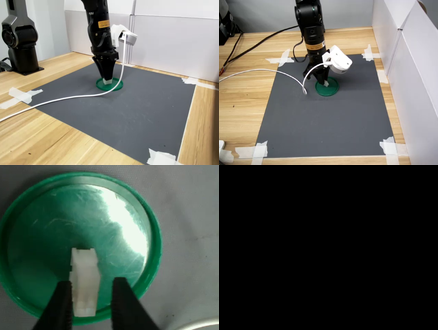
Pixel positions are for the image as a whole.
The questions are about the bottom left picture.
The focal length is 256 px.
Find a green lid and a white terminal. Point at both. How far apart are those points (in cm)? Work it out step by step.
Green lid: pixel (33, 232), depth ~ 13.2 cm
White terminal: pixel (83, 281), depth ~ 11.2 cm
Offset in the image plane ~ 3.3 cm
Depth offset = 13.2 - 11.2 = 2.0 cm
Distance = sqrt(offset in the image plane**2 + depth offset**2) = sqrt(3.3**2 + 2.0**2) = 3.9 cm
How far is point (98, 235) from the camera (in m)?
0.134
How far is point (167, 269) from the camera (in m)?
0.148
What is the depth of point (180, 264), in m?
0.147
